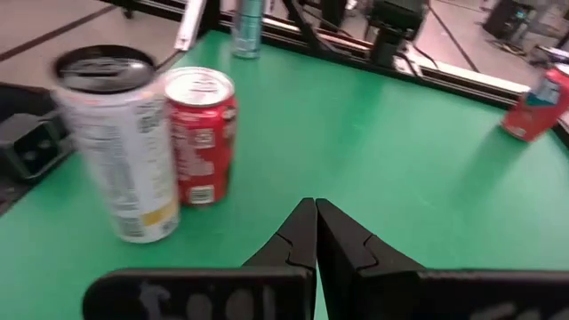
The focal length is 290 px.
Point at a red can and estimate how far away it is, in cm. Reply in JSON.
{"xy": [200, 88], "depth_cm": 22.6}
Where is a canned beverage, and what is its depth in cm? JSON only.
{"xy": [108, 93], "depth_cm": 15.1}
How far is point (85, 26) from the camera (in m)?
2.278
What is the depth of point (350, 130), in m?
0.439
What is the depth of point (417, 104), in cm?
53.8
